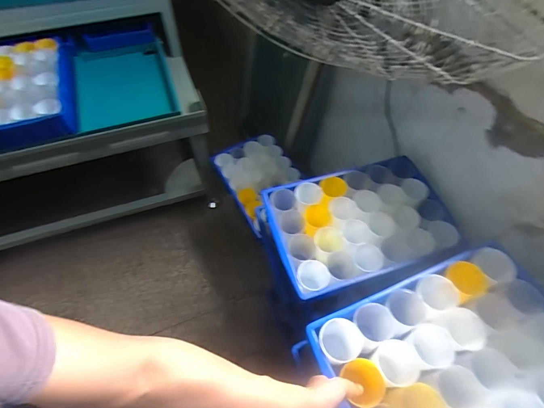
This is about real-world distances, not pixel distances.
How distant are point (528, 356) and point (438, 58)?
48.7cm

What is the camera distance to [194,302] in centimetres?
134.8

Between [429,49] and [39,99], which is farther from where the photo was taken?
[39,99]

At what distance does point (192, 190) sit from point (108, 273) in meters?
0.498

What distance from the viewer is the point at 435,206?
2.470ft

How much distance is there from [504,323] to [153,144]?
3.544 feet

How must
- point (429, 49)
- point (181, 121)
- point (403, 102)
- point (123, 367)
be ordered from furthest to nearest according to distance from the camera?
point (181, 121)
point (403, 102)
point (429, 49)
point (123, 367)

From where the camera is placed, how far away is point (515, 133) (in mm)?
592

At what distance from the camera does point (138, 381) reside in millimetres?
309

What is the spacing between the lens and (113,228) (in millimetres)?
1442

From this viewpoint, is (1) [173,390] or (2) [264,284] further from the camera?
(2) [264,284]

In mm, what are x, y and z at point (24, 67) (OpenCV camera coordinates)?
(-767, -424, 976)

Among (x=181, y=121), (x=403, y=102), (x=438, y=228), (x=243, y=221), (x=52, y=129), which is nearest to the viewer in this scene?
(x=438, y=228)

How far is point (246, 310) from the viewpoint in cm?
130.9

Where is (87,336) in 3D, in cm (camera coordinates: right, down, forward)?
(-16.8, 12.1, 28.7)

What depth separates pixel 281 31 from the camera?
617 millimetres

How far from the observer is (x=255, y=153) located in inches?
48.18

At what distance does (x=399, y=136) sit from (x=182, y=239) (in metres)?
1.043

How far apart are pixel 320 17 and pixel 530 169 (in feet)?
1.551

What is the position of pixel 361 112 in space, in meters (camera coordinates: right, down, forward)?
(0.305, -0.311, 1.071)

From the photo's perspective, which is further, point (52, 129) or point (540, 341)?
point (52, 129)

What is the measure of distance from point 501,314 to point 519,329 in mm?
31

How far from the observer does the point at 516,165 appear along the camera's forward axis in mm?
607
